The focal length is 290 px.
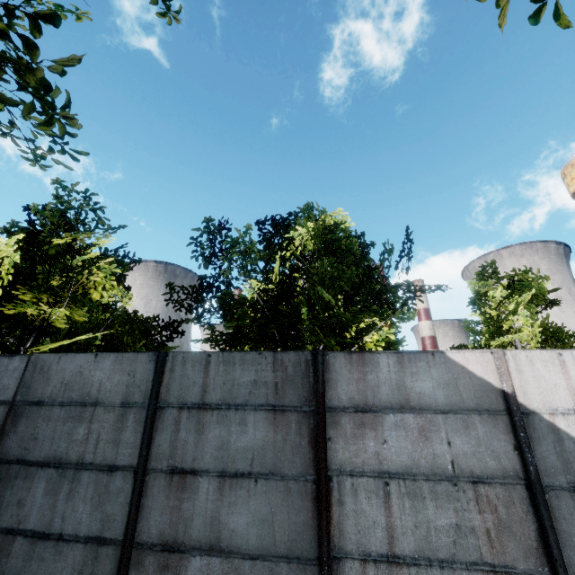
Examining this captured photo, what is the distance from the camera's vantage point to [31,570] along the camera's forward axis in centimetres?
433

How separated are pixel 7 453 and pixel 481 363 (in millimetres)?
8253

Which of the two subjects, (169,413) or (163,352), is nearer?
(169,413)

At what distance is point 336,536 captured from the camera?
403 centimetres

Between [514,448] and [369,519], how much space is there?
2.33 metres

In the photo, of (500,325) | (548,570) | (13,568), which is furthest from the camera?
(500,325)

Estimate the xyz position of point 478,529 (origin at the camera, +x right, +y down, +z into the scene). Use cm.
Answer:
(256, 325, 386)

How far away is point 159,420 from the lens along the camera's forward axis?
4.90 metres

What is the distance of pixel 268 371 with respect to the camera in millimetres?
4961

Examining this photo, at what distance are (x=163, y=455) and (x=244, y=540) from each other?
175 cm

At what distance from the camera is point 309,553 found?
396 cm

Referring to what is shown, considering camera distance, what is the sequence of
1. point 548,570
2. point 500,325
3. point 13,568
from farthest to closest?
point 500,325, point 13,568, point 548,570

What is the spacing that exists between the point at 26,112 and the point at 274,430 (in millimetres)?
4724

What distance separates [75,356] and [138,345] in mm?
5691

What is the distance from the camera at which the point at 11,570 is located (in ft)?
14.3

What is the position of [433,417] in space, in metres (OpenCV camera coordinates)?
(2.27, 2.02, 4.47)

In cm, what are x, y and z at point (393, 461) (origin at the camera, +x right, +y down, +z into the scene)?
(159, 260, 430)

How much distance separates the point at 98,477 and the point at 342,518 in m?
3.93

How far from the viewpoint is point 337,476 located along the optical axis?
4.32m

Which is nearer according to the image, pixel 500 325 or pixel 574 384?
pixel 574 384

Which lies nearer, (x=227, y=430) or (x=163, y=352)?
(x=227, y=430)

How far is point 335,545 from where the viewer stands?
3990 mm

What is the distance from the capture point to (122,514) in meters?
4.45
